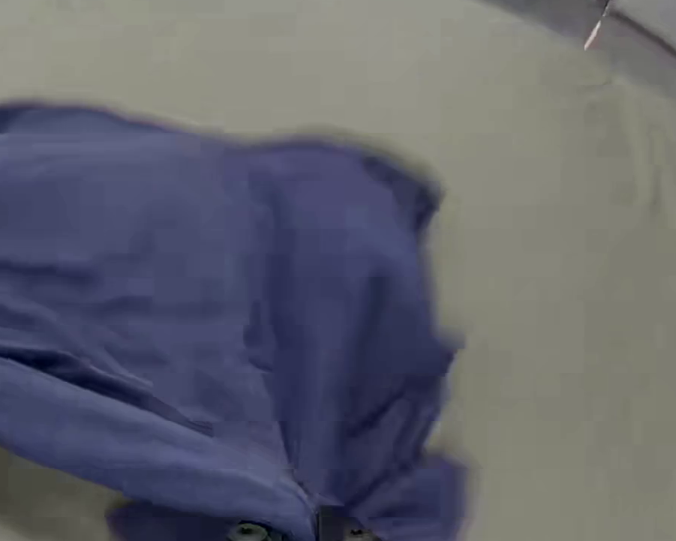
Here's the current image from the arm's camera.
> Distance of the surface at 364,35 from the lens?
about 50.8 centimetres
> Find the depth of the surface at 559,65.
about 65.1 centimetres
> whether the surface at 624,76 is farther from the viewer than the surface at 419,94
yes
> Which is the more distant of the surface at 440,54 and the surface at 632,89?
the surface at 632,89
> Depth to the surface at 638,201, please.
about 43.2 centimetres
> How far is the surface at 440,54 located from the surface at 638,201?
about 31.0 centimetres
